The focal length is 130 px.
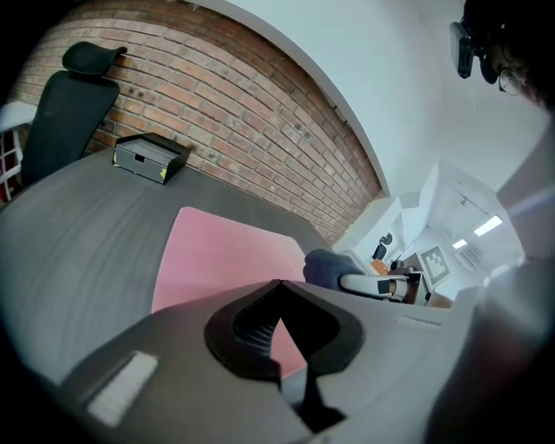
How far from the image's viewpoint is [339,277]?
0.188 meters

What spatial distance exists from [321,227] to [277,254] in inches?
32.68

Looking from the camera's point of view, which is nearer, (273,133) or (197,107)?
(197,107)

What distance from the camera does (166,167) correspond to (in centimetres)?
29.8

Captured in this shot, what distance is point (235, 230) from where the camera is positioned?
376mm

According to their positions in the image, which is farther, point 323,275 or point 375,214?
point 375,214

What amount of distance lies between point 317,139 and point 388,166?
25.89 inches

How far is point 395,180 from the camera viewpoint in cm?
94.1

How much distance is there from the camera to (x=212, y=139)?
1.642 feet

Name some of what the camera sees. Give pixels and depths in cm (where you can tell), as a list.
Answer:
- brick wall (260, 130): 55.3 cm
- black box (149, 157)
- black office chair (69, 104)

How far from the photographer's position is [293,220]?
781 mm

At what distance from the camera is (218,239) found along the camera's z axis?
0.306 meters

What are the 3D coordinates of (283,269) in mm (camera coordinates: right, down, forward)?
(11, 148, 361)

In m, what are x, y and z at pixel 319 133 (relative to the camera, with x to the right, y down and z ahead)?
(0.230, -0.478, 0.655)

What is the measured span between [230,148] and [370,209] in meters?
1.402

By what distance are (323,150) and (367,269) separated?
106.1 centimetres

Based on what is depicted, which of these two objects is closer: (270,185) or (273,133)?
(273,133)

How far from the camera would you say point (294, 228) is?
68.7cm
